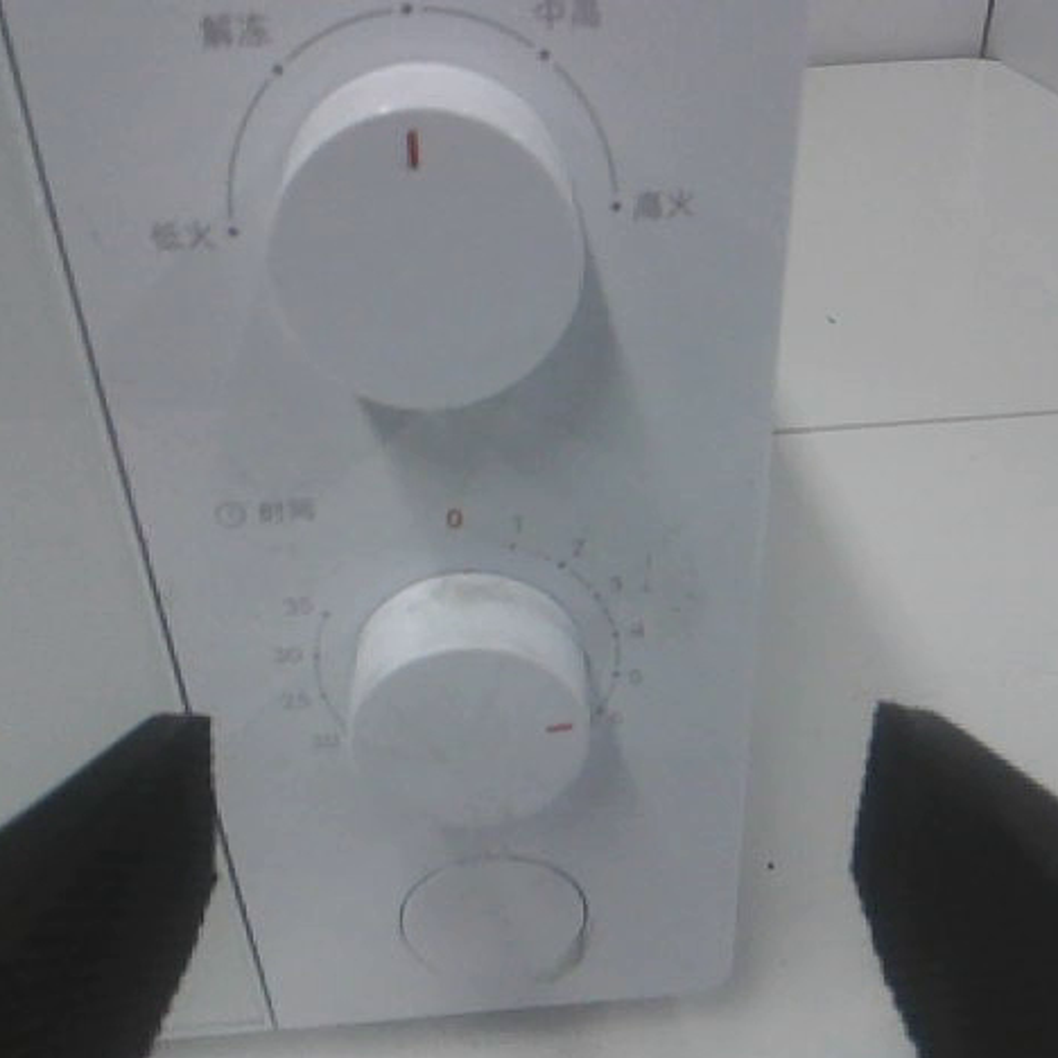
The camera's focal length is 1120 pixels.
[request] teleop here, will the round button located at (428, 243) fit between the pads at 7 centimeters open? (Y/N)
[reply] Y
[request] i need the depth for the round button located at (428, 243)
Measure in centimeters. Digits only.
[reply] 12.8
